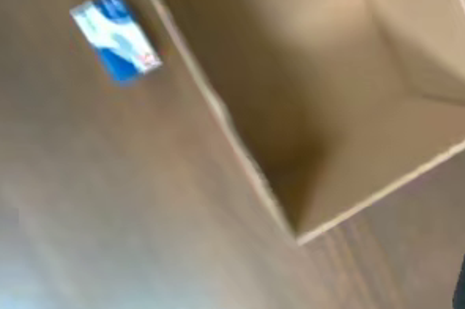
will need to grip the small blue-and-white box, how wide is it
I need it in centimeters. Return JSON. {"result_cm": 3.0}
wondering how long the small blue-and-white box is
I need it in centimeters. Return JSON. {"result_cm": 5.5}
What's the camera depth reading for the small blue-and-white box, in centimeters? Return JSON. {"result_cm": 32.0}
